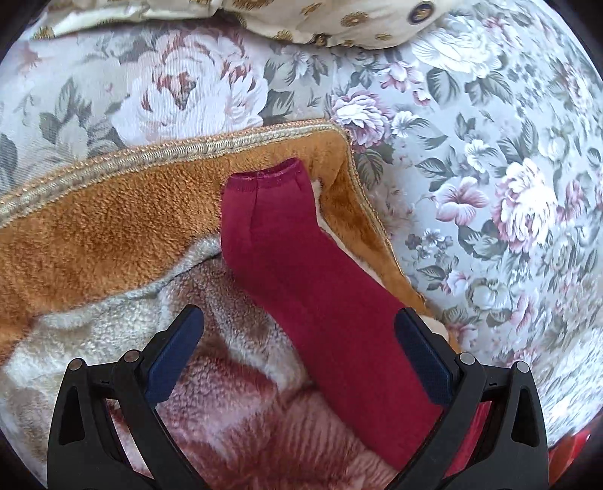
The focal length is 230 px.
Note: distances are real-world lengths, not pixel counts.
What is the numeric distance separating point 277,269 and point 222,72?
0.475 ft

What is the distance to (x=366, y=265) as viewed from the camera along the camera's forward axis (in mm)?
242

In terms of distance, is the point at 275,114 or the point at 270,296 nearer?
the point at 270,296

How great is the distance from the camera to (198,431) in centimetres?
8.5

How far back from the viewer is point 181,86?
10.6cm

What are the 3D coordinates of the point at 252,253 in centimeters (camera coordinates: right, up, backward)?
(-3.0, -0.5, -14.9)

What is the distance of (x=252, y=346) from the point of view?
0.395 feet

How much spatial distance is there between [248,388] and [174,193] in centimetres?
11.3

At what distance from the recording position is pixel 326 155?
8.37 inches

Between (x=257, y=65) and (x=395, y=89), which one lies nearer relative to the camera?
(x=257, y=65)

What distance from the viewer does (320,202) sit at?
251mm

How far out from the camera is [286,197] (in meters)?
0.161

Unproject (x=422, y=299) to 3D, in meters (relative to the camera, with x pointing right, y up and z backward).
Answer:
(0.164, -0.069, -0.273)

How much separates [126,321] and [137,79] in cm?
13.9

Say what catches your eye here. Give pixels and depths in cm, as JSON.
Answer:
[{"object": "cuff", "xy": [267, 176], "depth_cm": 14.6}]

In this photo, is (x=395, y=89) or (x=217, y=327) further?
(x=395, y=89)

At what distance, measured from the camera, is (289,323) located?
13.8 centimetres

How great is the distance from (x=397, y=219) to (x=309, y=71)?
193 millimetres
